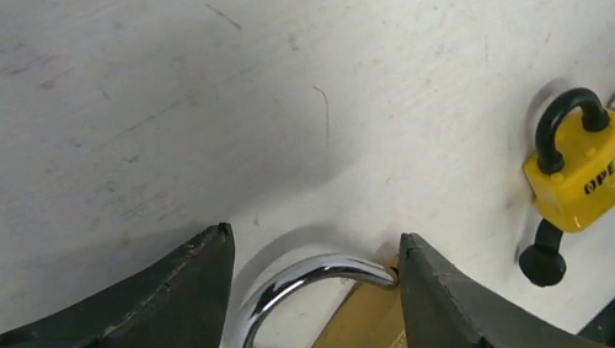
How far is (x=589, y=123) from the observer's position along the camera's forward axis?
0.715 ft

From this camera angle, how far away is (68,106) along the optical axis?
114mm

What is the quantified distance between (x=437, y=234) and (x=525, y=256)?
7.2 cm

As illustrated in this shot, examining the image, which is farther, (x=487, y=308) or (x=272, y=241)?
(x=272, y=241)

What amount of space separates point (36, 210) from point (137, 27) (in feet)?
0.152

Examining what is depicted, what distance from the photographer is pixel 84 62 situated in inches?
4.41

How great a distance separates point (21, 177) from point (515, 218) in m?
0.210

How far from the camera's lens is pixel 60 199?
122mm

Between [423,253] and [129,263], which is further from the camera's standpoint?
[129,263]

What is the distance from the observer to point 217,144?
13.9cm

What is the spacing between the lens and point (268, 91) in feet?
0.460

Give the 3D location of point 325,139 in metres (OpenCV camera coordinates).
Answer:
(0.006, -0.010, 0.159)

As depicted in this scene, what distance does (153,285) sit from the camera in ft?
0.328

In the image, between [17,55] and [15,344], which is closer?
[15,344]

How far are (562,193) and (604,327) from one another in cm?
26.9

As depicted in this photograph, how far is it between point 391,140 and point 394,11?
0.140 feet

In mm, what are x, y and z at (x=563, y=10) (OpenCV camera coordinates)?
(98, -62, 197)

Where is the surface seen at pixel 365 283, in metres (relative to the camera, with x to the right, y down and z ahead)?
(0.022, 0.040, 0.194)

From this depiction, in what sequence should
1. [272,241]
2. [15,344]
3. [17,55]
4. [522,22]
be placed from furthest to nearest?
[522,22], [272,241], [17,55], [15,344]

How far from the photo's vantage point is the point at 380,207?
0.616 ft

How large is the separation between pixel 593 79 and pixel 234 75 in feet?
0.587

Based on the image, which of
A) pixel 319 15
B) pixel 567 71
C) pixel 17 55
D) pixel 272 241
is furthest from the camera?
pixel 567 71

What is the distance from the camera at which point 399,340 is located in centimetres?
20.4
